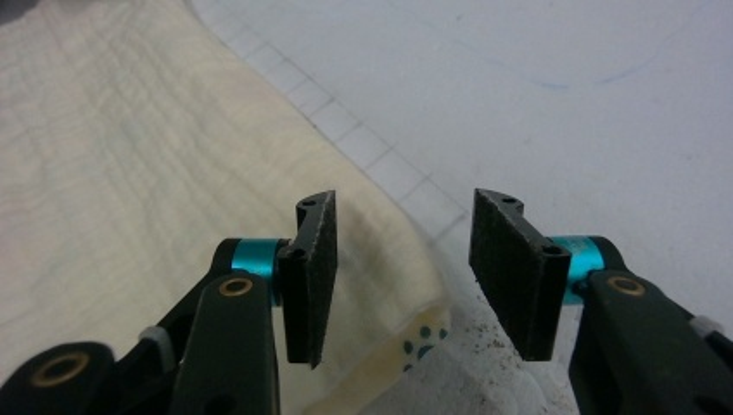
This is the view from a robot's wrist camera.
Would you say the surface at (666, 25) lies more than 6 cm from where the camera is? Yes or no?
Yes.
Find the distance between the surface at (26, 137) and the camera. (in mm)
192 mm.
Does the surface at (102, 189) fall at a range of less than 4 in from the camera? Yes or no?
No.
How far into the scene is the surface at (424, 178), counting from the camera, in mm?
138 mm.
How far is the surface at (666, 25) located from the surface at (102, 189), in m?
0.247 m.
